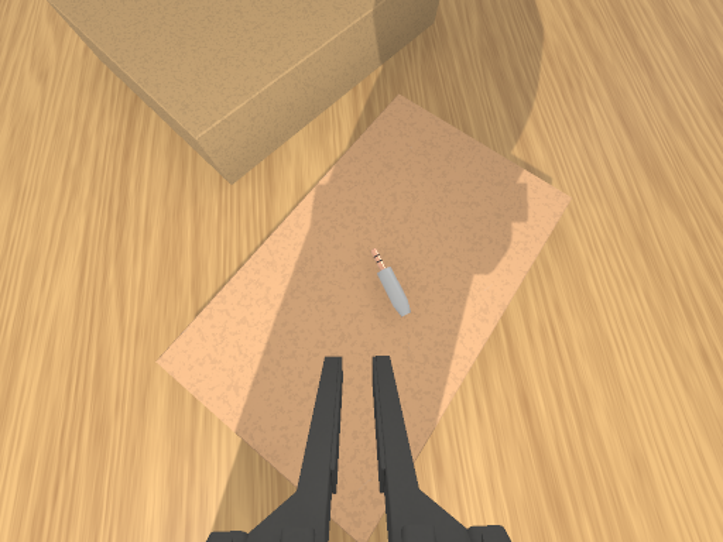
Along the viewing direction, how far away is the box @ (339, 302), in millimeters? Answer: Approximately 152 mm.
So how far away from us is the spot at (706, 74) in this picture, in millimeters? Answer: Approximately 236 mm.
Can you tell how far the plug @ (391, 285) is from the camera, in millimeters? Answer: Approximately 146 mm.
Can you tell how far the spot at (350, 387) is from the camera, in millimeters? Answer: Approximately 141 mm.
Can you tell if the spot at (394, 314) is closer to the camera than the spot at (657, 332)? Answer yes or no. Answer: Yes.
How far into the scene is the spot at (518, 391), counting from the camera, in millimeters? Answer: Approximately 164 mm.
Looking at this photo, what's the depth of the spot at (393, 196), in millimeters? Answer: Approximately 170 mm.
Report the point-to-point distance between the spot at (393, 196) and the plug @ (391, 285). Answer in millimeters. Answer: Approximately 60 mm.
